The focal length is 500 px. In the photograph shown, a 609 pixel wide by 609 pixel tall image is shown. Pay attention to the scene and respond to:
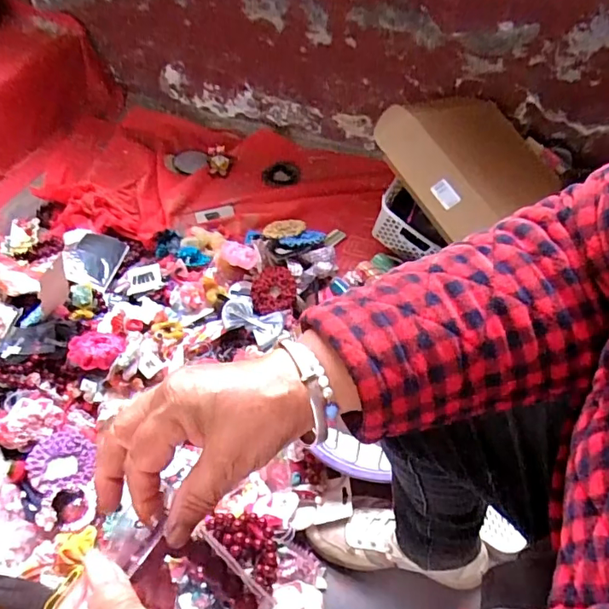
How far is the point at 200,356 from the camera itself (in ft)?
2.94

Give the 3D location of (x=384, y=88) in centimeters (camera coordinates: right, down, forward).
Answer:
(19.5, -52.9, 123.0)

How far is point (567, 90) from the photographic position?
1034 millimetres

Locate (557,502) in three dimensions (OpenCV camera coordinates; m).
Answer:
(0.167, 0.131, 0.330)

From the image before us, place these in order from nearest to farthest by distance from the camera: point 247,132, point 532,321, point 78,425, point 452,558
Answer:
point 532,321 < point 452,558 < point 78,425 < point 247,132

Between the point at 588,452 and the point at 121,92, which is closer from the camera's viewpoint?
the point at 588,452

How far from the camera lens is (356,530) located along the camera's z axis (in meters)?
0.67

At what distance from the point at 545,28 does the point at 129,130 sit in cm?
106.2

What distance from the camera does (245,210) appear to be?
120.1cm

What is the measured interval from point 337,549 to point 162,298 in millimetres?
565

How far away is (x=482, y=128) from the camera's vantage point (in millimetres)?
1102

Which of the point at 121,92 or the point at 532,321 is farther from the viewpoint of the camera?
the point at 121,92

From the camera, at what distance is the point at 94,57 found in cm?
158.2

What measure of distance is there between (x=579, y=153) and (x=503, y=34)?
29.6cm

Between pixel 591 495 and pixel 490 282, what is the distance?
0.400 ft

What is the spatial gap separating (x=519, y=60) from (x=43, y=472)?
1.18 meters

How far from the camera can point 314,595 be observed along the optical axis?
640 mm

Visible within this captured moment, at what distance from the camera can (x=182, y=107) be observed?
1.57 m

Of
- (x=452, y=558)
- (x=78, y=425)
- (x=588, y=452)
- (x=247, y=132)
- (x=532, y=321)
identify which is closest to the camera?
(x=588, y=452)

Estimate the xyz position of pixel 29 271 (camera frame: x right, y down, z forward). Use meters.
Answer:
(-0.553, -0.066, 1.005)

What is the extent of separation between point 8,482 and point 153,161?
0.88 m

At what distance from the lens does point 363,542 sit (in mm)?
658

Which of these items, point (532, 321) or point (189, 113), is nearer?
point (532, 321)
